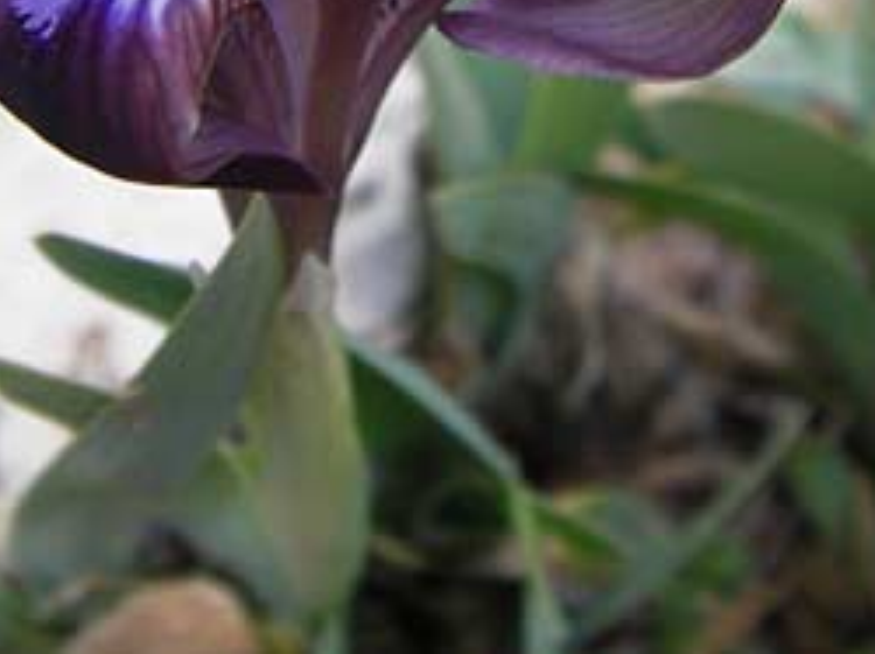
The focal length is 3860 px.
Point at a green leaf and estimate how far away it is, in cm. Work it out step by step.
Pixel: (155, 424)
Edge pixels: (40, 585), (281, 246)
Size in pixels = sqrt((281 - 40)^2 + (585 - 246)^2) = 416 px
True size: about 2.8 cm
Depth = focal length * true size / size in pixels = 3860 * 2.8 / 416 = 26.0 cm
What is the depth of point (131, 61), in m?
0.217
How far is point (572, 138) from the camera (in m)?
0.302
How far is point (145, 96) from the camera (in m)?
0.216
